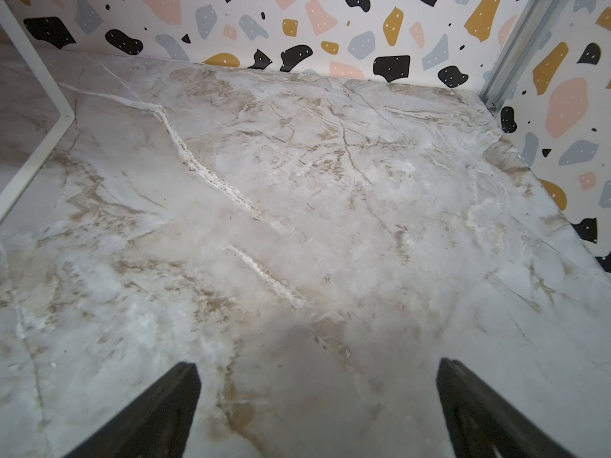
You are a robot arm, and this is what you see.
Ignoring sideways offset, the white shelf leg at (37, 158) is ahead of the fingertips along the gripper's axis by 16 centimetres.
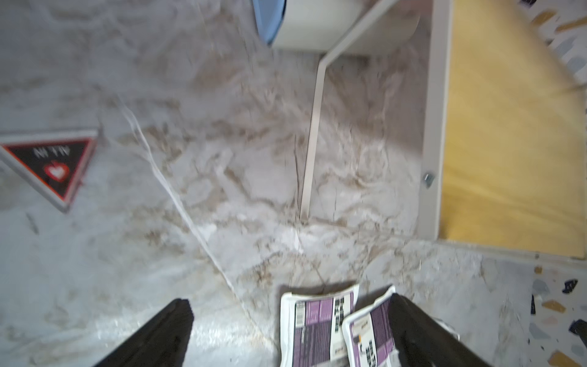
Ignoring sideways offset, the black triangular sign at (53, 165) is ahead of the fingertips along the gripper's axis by 10 centimetres.
